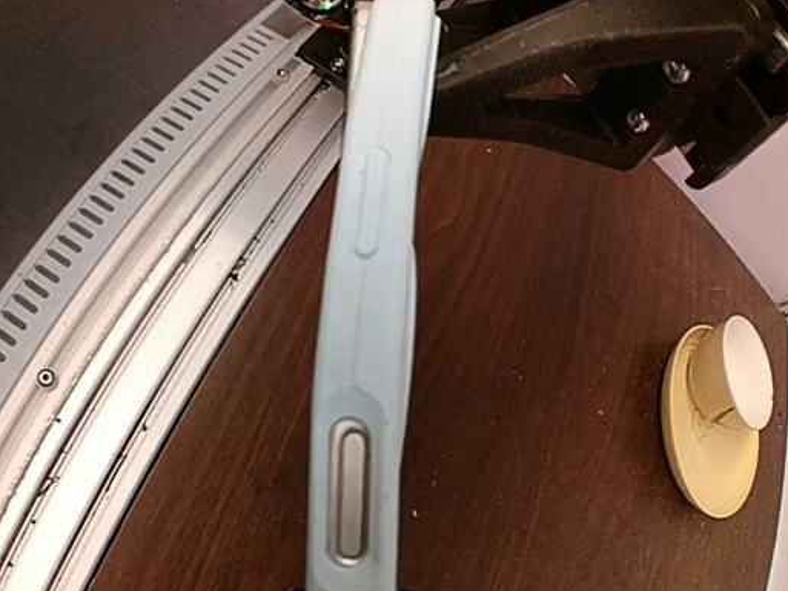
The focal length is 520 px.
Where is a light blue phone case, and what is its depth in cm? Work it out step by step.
Location: (364, 353)
Edges: (318, 346), (411, 353)
Size in pixels = √((411 - 318)² + (353 - 346)²) = 93 px
True size ≈ 1.2 cm
Depth = focal length · true size / size in pixels = 520 · 1.2 / 93 = 6.7 cm
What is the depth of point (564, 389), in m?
0.39
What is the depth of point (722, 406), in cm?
39.9
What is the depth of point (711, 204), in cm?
59.8
